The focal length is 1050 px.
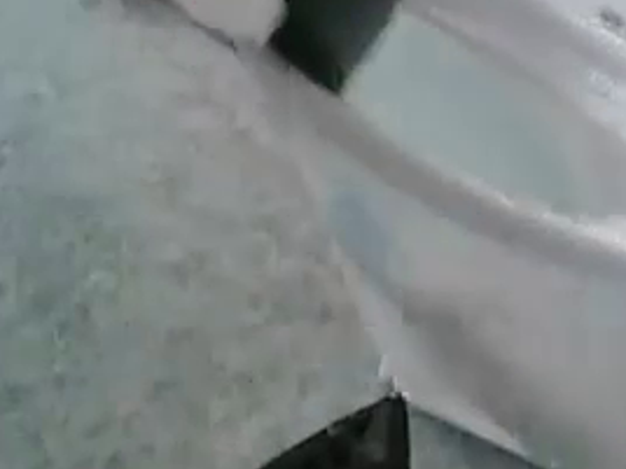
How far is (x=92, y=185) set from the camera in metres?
0.452

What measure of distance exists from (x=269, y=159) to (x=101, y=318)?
0.119 metres

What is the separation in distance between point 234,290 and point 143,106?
0.405 feet

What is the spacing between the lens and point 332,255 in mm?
423

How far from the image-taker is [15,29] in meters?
0.526

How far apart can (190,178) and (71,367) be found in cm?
11.3

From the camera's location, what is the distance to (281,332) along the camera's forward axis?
39.4 centimetres

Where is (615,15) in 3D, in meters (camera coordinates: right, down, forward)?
(0.166, -0.122, 0.565)

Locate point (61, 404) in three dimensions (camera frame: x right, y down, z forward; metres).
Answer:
(-0.079, 0.055, 0.362)

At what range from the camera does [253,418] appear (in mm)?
356

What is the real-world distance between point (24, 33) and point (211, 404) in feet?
0.794

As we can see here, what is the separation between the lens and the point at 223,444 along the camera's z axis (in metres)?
0.345

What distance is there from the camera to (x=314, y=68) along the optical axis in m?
0.172

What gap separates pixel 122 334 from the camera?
1.275 ft

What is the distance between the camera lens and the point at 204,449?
343mm

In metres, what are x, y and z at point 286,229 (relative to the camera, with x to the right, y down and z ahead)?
(-0.011, -0.002, 0.444)
